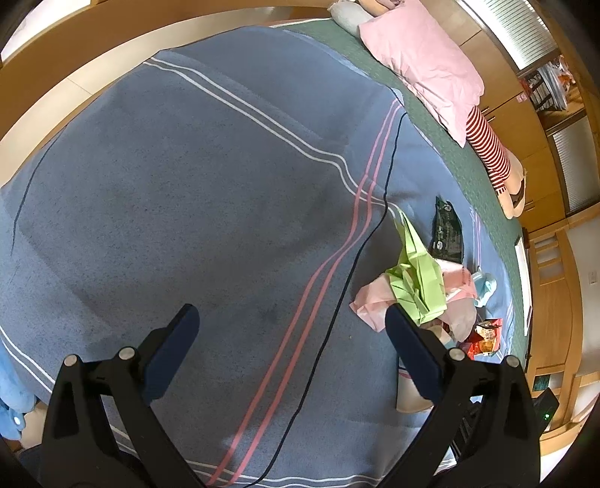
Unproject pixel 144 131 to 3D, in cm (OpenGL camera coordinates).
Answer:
(-12.6, 9.5, -15.3)

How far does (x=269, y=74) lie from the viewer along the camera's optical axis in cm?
23.6

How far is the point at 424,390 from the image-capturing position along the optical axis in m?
0.06

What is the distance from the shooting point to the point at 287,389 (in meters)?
0.15

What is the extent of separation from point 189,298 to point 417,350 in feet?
0.44

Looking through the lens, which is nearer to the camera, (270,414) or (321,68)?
(270,414)

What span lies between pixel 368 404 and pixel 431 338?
160 mm

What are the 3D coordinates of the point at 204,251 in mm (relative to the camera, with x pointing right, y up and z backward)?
(-60, -7, -153)

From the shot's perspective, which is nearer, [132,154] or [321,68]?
[132,154]

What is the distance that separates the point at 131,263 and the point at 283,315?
0.382ft

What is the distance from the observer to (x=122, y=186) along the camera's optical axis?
136 mm

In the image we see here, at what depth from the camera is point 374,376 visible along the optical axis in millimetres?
188

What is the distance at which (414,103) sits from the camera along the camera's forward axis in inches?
18.64

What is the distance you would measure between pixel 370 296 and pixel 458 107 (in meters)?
0.73

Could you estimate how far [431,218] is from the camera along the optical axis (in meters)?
0.31

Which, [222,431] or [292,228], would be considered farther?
[292,228]

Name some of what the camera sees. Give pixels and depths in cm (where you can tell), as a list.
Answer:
- green paper [416,277]: 17.1 cm
- black cable [363,245]

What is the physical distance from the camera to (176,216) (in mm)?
150
